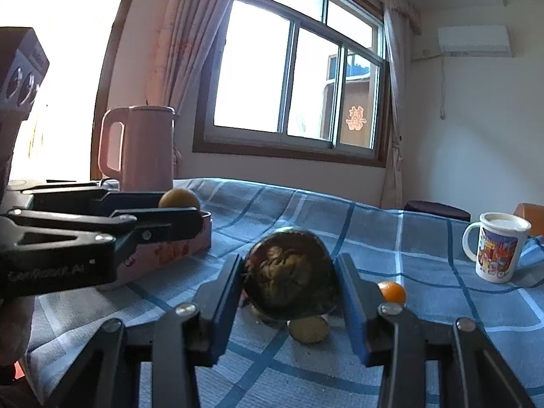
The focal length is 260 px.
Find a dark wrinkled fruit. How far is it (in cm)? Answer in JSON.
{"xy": [291, 279], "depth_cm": 9.8}
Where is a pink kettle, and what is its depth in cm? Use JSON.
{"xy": [145, 151], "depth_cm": 51.2}
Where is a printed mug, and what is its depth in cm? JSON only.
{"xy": [504, 233], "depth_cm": 27.8}
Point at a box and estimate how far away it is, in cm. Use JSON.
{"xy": [147, 258], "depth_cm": 25.9}
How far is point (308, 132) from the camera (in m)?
1.938
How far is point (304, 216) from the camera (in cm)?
51.2
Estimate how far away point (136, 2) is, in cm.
88.3
